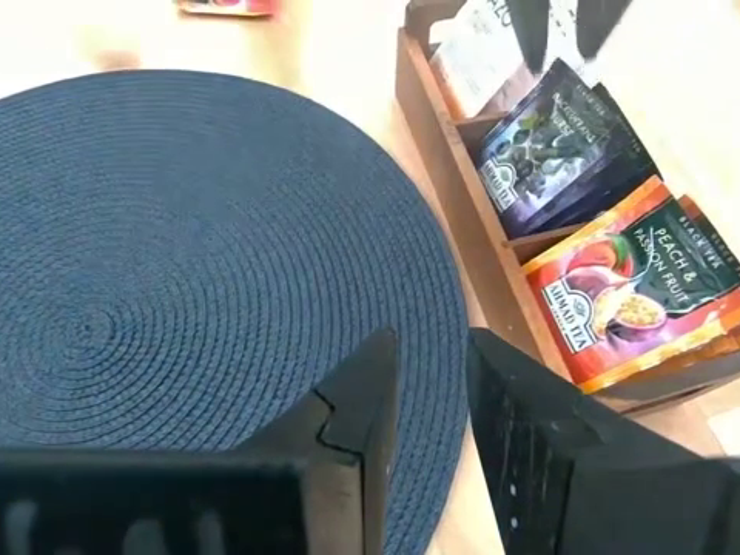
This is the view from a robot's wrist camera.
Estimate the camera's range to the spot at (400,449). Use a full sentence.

The distance from the camera to the spot at (400,449) is 22.5cm.

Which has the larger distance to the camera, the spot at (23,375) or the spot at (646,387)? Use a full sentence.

Ranking the spot at (23,375) and the spot at (646,387) by depth, the farther comes out as the spot at (23,375).

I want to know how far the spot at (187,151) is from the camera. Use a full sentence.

The spot at (187,151) lies at roughly 31.2cm from the camera.

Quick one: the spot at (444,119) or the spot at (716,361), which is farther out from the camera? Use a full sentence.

From the camera's viewpoint, the farther of the spot at (716,361) and the spot at (444,119) is the spot at (444,119).

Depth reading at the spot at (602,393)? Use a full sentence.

In camera coordinates, the spot at (602,393) has a depth of 18.9cm.

